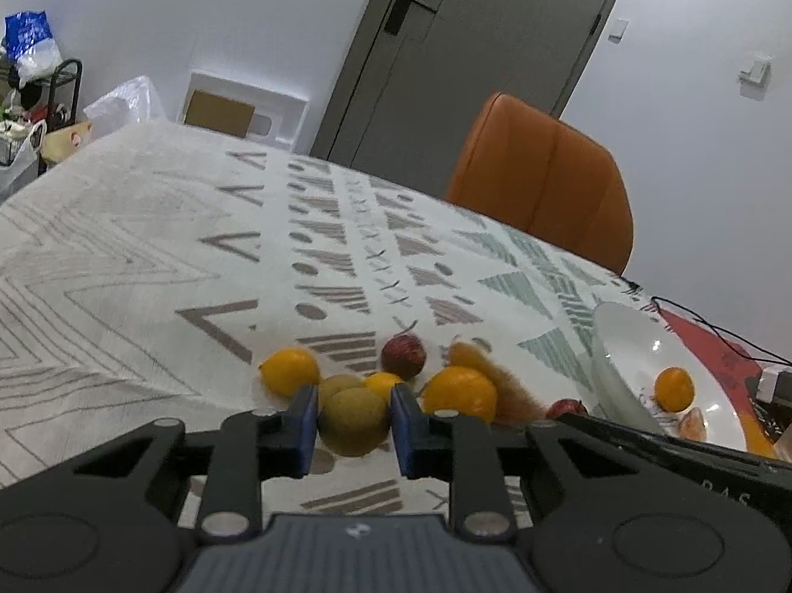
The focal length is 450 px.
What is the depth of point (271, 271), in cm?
28.0
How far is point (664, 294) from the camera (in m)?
1.009
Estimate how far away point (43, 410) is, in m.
0.147
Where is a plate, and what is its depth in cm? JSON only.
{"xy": [632, 348], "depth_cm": 37.3}
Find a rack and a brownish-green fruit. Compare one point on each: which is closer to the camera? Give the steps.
Rack: at (69, 73), depth ≈ 130.4 cm
Brownish-green fruit: at (352, 424), depth ≈ 12.8 cm
Depths: 12.8 < 130.4
Closer: brownish-green fruit
